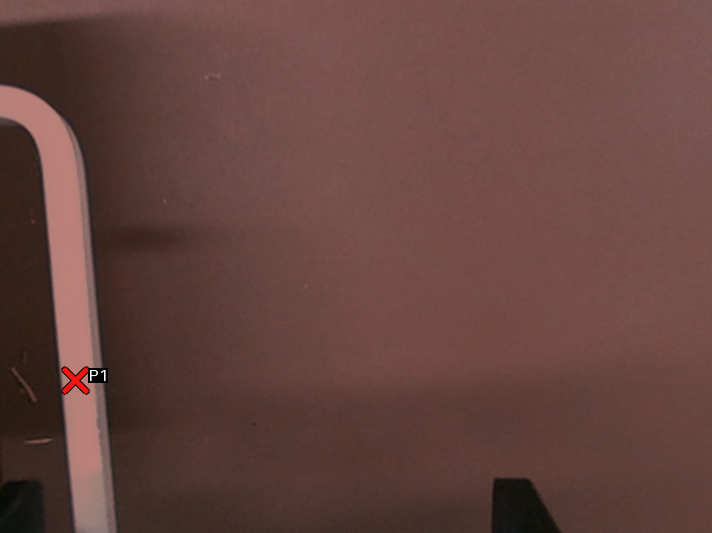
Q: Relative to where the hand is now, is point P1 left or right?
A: left
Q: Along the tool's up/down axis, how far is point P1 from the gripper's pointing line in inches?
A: up 1.2 in
